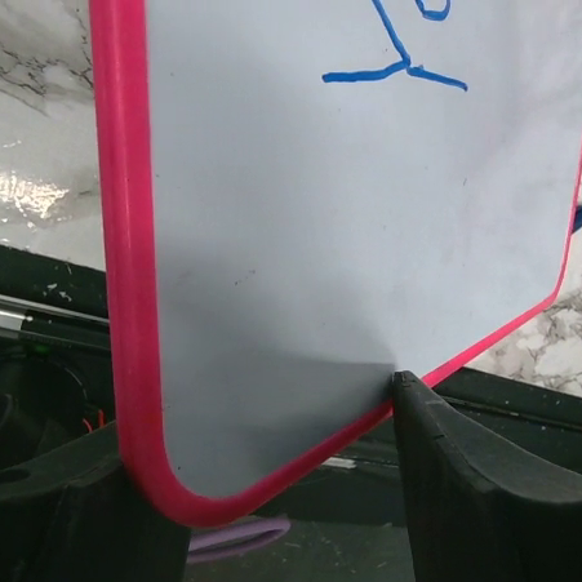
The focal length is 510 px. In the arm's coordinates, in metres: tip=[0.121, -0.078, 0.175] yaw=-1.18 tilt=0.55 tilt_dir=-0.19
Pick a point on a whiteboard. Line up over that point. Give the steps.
Whiteboard: pixel (367, 160)
Where the gripper would land: (302, 379)
Gap right in the picture ≈ 0.015 m
Gap up in the picture ≈ 0.062 m
Picture right, in the arm's axes = (cos(yaw), sin(yaw)) = (cos(-1.18), sin(-1.18)) = (0.381, -0.925)
Picture up, in the arm's axes = (-sin(yaw), cos(yaw)) = (0.925, 0.381)
Move = gap right × picture right + gap up × picture up = 0.015 × (0.381, -0.925) + 0.062 × (0.925, 0.381) = (0.063, 0.010) m
Target = tip + move = (0.121, -0.078) + (0.063, 0.010) = (0.184, -0.068) m
Length of the move = √(0.063² + 0.010²) = 0.064 m
Lined up to begin with (within 0.02 m)? 0.064 ≥ 0.02, so no
